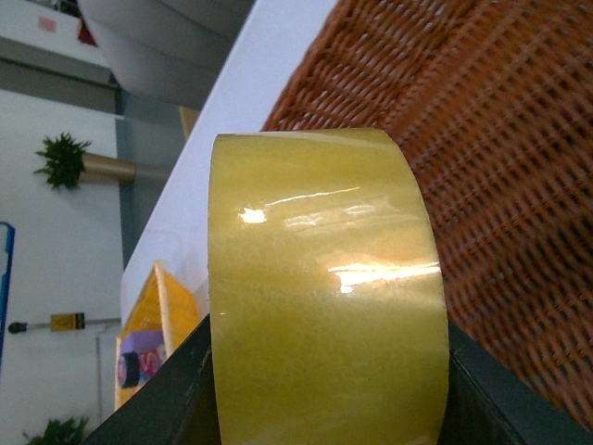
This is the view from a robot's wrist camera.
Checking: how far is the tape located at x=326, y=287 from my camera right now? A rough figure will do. 7 cm.
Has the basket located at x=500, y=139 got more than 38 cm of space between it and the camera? No.
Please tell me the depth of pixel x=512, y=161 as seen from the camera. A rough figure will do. The camera is 18 cm from pixel x=512, y=161.
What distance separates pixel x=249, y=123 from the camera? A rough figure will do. Depth: 44 cm.
